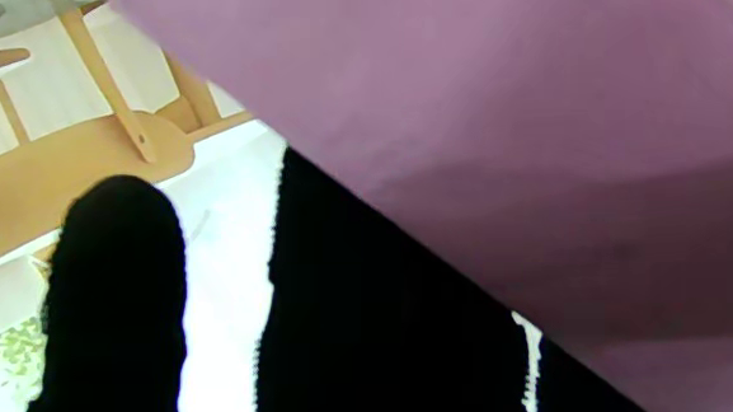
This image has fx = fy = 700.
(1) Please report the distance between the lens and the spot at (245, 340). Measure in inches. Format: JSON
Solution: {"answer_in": 18.5}
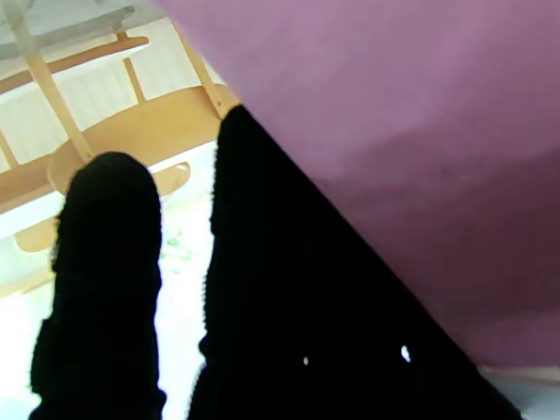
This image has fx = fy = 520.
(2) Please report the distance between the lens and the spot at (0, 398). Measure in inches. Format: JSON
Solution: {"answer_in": 17.7}
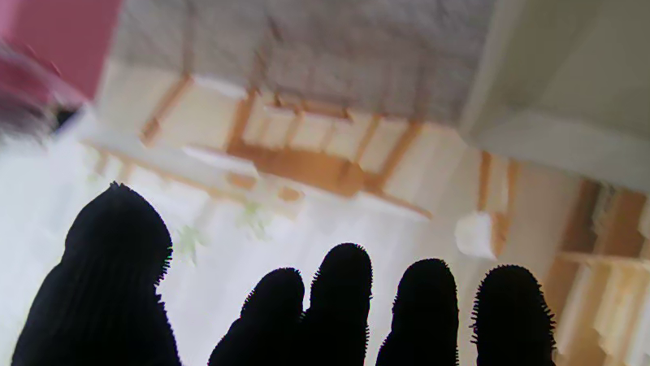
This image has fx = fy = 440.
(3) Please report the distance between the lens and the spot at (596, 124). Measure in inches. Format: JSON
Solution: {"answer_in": 15.6}
